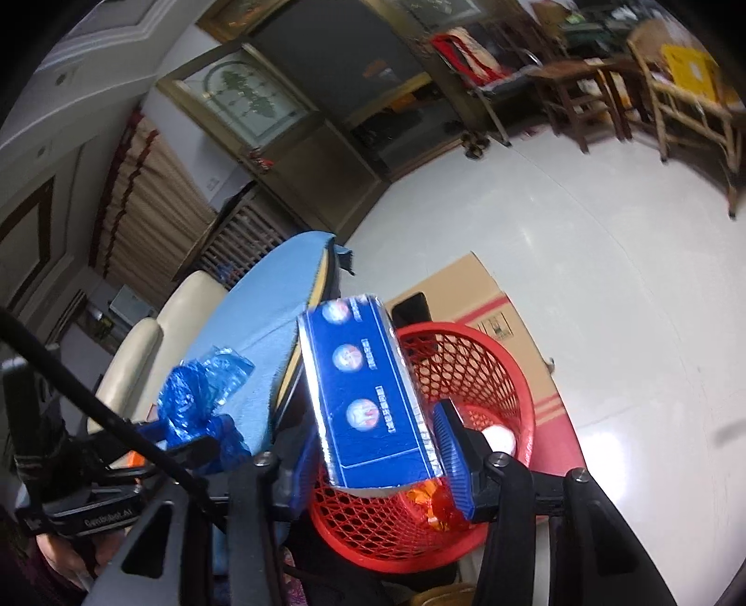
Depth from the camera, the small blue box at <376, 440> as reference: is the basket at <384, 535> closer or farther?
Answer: farther
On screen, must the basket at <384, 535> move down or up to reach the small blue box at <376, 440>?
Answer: up
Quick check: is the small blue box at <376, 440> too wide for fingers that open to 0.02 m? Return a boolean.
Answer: true
